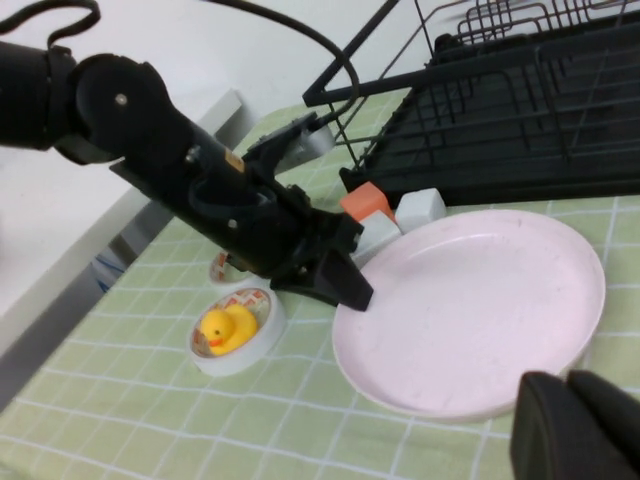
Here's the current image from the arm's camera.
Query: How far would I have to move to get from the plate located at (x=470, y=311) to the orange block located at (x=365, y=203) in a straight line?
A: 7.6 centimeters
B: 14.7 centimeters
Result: B
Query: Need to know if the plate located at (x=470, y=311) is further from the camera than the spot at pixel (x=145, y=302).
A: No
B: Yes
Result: A
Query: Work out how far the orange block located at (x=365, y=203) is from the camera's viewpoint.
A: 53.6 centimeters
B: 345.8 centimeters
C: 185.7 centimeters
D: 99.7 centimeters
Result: A
